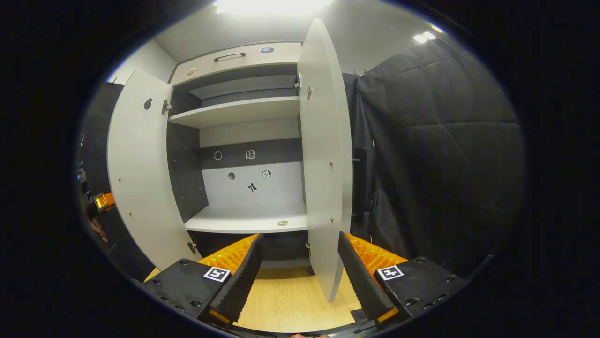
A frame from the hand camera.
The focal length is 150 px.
depth margin the spot at pixel 182,228 over the spot at pixel 328,172: 0.162 m
the spot at pixel 234,180 observed depth: 0.663 m
camera range gap the spot at pixel 278,263 over the spot at pixel 303,81: 0.184 m
the spot at pixel 356,75 depth from viewpoint: 0.935 m
